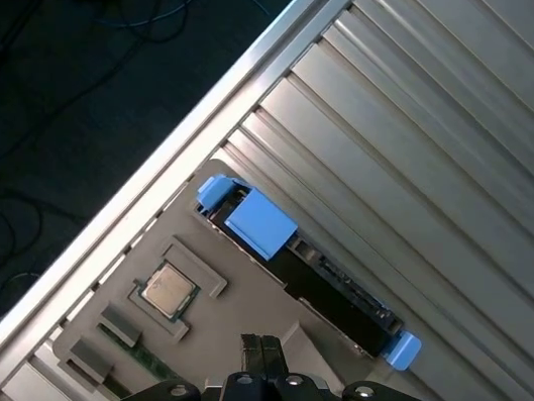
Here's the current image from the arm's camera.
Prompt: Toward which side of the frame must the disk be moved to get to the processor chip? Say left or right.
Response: left

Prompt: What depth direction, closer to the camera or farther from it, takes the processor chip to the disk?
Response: closer

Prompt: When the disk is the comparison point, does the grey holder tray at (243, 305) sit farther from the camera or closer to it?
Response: farther

